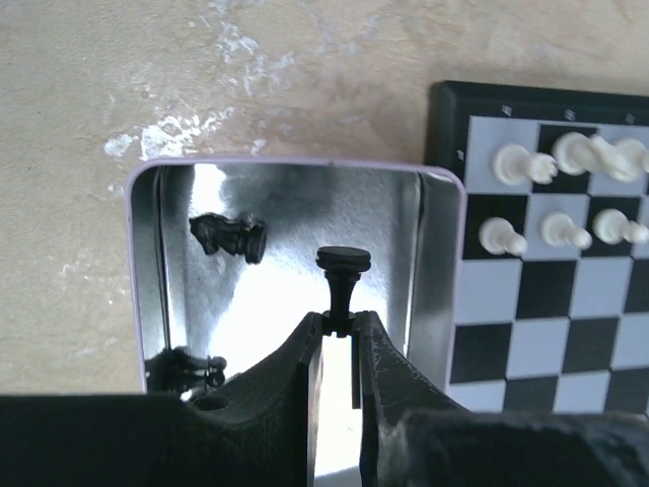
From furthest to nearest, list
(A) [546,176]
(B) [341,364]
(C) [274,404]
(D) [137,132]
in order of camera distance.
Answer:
(B) [341,364]
(D) [137,132]
(A) [546,176]
(C) [274,404]

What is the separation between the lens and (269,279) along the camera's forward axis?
7.97 inches

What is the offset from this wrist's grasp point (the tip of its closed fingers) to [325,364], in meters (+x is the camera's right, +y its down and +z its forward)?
(-0.007, 0.033, 0.066)

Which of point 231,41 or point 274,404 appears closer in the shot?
point 274,404

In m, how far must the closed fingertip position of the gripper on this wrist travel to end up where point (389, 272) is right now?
0.065

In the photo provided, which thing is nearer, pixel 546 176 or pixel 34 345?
pixel 546 176

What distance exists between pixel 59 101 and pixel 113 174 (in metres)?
0.032

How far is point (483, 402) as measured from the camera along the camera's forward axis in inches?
8.50

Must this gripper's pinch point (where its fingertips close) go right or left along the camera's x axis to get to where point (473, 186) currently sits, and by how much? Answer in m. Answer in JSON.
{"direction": "right", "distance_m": 0.058}

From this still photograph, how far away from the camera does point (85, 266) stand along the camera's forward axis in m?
0.194

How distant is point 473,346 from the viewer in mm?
207

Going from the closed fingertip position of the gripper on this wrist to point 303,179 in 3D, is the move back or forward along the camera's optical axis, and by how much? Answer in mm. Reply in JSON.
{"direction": "forward", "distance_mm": 45}

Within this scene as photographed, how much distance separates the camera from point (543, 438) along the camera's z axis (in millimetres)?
30

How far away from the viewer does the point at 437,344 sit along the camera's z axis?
202 mm

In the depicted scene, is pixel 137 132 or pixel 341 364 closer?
pixel 137 132

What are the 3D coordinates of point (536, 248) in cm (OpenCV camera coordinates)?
(10.1, 0.2, 19.9)

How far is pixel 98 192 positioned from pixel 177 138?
39 millimetres

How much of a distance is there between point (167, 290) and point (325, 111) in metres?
0.103

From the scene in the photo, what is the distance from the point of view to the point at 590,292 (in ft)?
0.682

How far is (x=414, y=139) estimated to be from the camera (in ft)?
0.646

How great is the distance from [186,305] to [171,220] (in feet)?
0.128

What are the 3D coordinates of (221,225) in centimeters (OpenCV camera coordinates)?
(-4.2, -0.7, 18.7)

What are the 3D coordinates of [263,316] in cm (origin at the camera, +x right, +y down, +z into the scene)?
(-2.8, 3.4, 20.7)

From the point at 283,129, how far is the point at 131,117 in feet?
0.197

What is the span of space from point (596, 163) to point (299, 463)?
167 mm

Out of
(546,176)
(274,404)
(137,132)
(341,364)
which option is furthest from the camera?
(341,364)

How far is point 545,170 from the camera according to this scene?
16.2 cm
